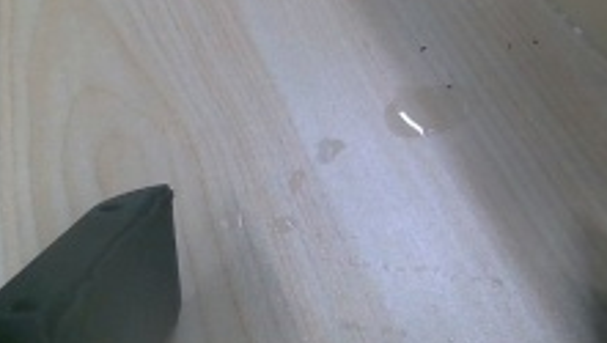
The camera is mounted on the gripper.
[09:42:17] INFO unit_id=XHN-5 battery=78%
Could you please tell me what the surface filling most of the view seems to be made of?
Light wood or a wood-look material

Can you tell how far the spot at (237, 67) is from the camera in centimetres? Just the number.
13.1

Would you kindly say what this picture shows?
It shows a small spill of clear liquid on a pale wood-grain surface, with a dark gripper finger at the lower left.

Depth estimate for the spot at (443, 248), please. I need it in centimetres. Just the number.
10.7

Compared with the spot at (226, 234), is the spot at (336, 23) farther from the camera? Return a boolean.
True

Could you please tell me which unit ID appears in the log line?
The unit ID is XHN-5.

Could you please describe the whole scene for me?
A pale surface with wood grain fills the view, with a small puddle of clear liquid on it reflecting the light. A few fainter wet-looking marks and some tiny dark specks are scattered about. A dark, angular gripper finger reaches in from the lower left.

